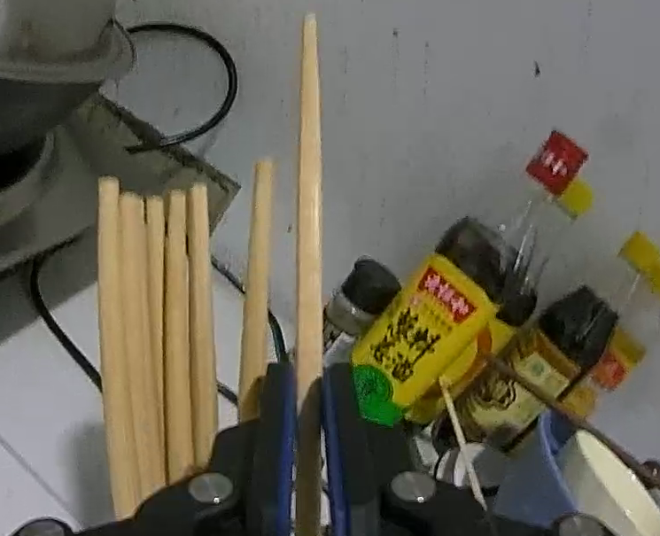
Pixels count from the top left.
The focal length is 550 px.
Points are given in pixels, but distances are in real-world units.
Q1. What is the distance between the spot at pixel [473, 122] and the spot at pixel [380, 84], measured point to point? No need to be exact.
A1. About 8 cm.

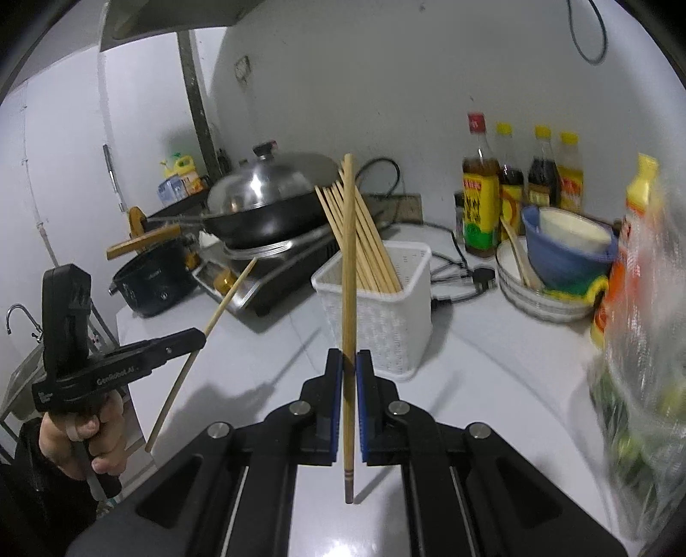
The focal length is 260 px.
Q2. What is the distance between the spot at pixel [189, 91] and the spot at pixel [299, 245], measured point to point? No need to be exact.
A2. About 104 cm.

